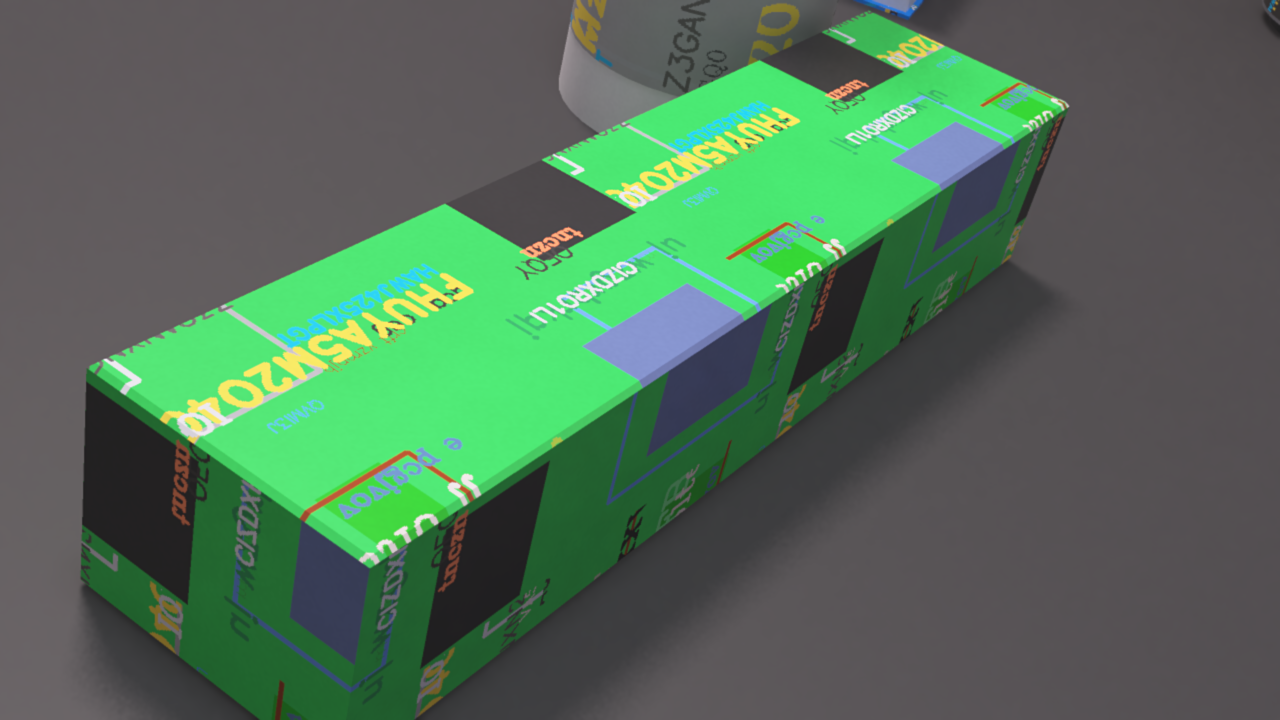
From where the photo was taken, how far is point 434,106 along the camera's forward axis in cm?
36.3

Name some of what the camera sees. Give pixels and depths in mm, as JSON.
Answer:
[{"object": "box", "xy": [540, 370], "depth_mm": 229}]

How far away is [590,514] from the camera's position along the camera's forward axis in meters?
0.238

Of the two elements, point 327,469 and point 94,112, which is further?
point 94,112

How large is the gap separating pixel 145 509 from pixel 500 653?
5.3 cm

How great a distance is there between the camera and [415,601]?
0.206 meters

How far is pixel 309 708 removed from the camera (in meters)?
0.210

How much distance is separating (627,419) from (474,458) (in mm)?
29

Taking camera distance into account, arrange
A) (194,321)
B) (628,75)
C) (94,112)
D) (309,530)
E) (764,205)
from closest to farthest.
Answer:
(309,530), (194,321), (764,205), (94,112), (628,75)

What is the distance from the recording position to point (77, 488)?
246 millimetres

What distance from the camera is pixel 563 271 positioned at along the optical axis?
0.250m

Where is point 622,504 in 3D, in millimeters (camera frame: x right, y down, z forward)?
(-3, 21, 247)

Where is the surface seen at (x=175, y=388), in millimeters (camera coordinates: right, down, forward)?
(-57, 3, 210)

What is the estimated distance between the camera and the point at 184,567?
0.215 m

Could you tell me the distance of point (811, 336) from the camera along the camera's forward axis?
0.915 ft

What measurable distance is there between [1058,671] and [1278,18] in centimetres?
31.2

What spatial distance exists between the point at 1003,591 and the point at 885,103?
0.099 m
